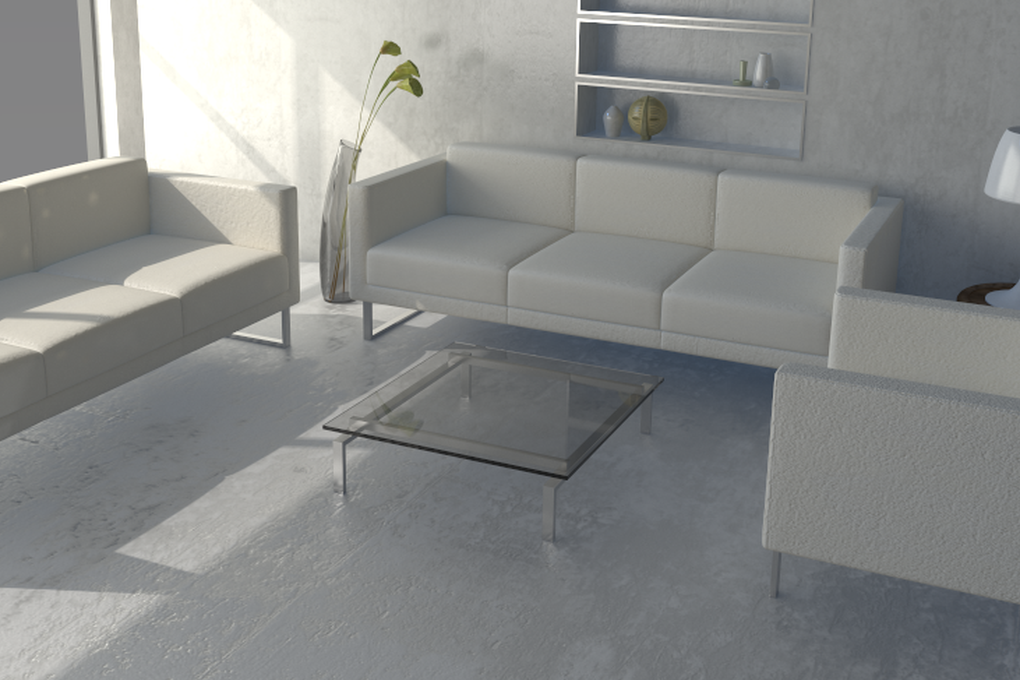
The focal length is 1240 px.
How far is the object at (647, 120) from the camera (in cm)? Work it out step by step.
Opposite edges: (633, 101), (662, 131)
Actual span: about 16.7 cm
Span in pixels = sqrt((662 - 633)^2 + (131 - 101)^2) = 42 px
Distance from the camera = focal length * actual span / span in pixels = 1240 * 16.7 / 42 = 493.0 cm
